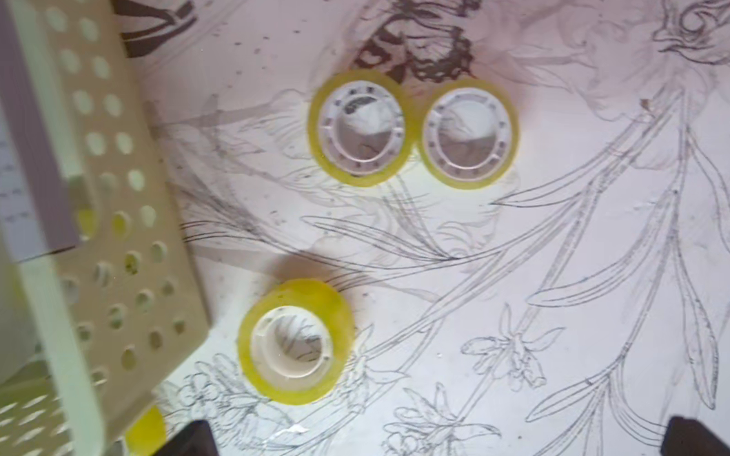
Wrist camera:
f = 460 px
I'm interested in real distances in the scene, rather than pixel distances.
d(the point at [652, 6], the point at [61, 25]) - 232 mm.
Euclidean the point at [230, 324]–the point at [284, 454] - 65 mm.
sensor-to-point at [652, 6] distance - 172 mm.
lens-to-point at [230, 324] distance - 239 mm.
